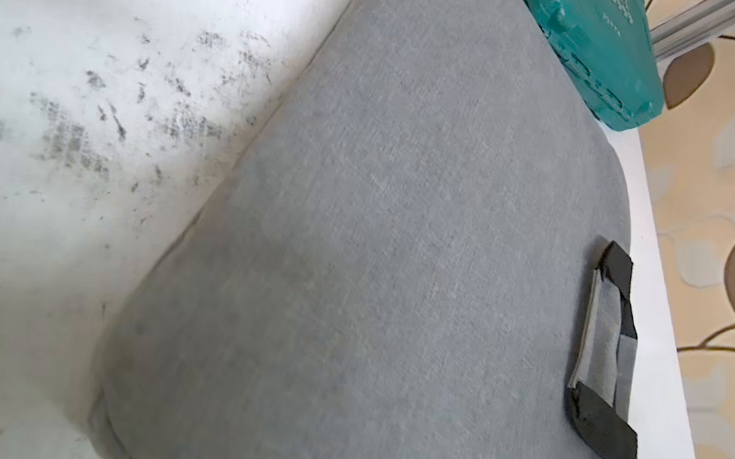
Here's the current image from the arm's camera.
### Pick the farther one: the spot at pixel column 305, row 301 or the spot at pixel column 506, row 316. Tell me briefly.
The spot at pixel column 506, row 316, I'd say.

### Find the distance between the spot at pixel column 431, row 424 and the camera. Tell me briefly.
Somewhere near 7.5 inches.

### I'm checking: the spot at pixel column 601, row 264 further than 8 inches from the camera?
Yep

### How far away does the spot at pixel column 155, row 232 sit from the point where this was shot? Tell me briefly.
Roughly 6.8 inches.

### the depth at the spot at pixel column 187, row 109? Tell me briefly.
The camera is 7.7 inches from the spot at pixel column 187, row 109.

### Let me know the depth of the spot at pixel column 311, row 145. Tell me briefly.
Somewhere near 7.9 inches.

